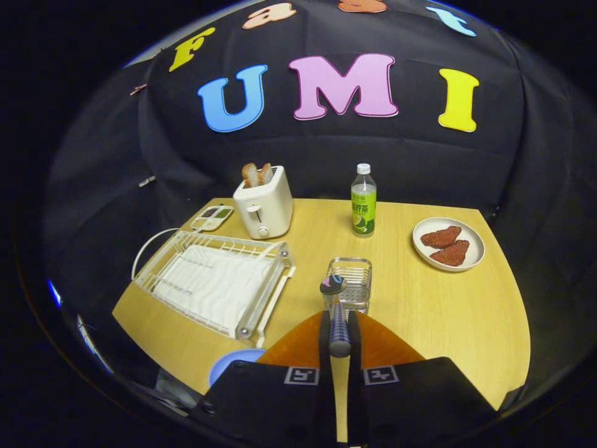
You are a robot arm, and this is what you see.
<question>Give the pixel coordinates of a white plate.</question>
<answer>column 472, row 247</answer>
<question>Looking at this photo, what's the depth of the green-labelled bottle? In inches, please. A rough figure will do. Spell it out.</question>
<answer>Eighteen inches</answer>
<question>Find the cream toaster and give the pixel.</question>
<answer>column 264, row 208</answer>
